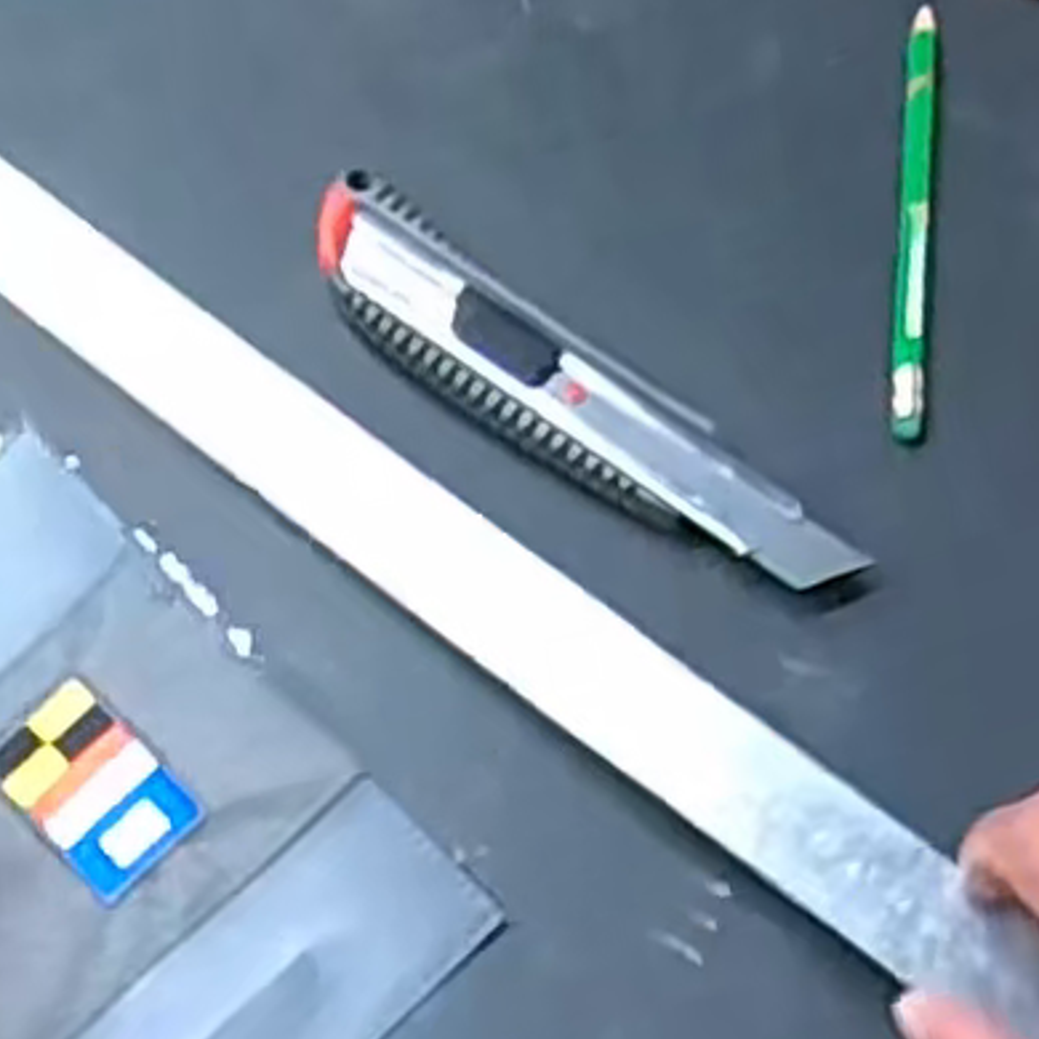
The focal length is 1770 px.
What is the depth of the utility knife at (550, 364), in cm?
44.8
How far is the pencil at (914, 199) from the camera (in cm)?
47.4
